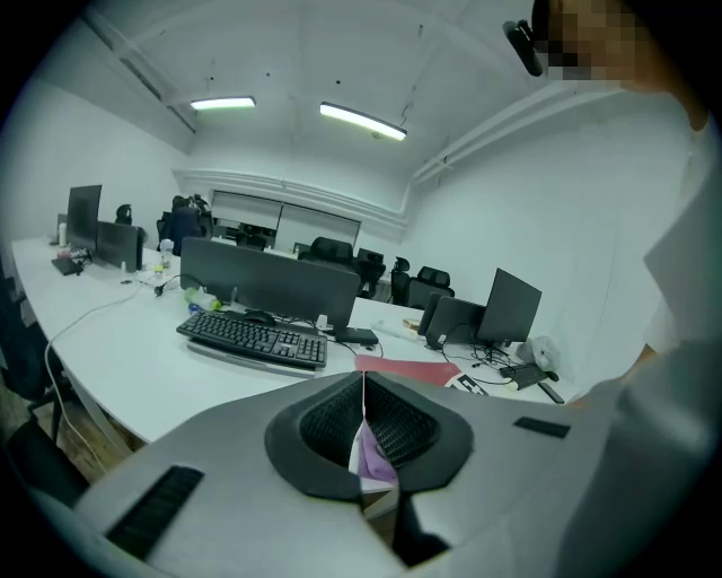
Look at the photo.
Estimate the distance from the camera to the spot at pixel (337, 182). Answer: 2.97 m
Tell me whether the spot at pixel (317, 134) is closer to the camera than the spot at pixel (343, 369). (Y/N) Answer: N
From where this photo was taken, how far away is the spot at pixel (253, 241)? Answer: 2.31 m
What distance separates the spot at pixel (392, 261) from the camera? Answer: 3.81 m
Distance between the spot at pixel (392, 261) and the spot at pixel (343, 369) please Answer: 3.51 m
